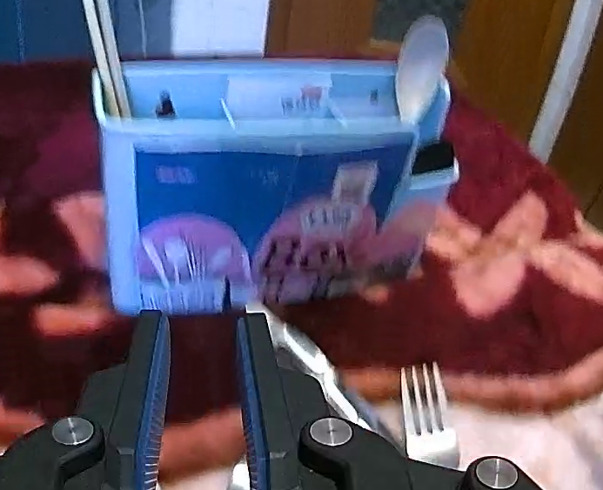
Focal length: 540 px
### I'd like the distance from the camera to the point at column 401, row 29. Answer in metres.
1.412 m

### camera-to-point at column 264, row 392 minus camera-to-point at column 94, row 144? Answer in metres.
-0.279 m

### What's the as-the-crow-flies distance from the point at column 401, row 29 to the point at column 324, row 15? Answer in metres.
0.224 m

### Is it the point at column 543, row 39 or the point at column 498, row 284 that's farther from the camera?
the point at column 543, row 39

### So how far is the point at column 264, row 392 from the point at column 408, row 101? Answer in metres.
0.238 m

